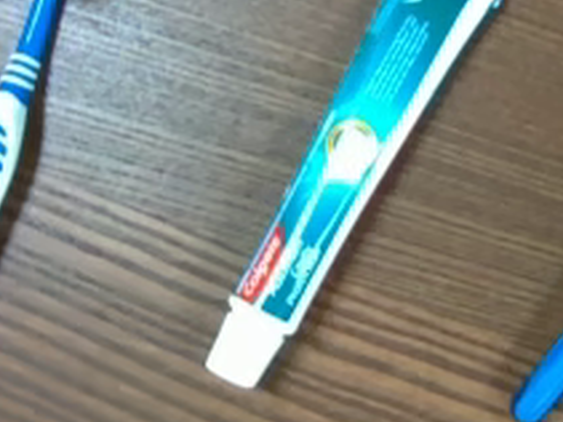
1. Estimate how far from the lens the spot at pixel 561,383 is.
approximately 25.4 centimetres
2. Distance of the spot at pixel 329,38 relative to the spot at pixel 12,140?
approximately 9.5 centimetres
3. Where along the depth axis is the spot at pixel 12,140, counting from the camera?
approximately 27.2 centimetres
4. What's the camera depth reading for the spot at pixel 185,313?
approximately 27.6 centimetres
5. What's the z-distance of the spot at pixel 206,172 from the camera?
approximately 27.6 centimetres
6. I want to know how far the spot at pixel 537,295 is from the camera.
approximately 26.4 centimetres
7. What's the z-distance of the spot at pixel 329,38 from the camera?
approximately 27.3 centimetres
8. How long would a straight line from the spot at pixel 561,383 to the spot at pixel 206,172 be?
approximately 12.6 centimetres
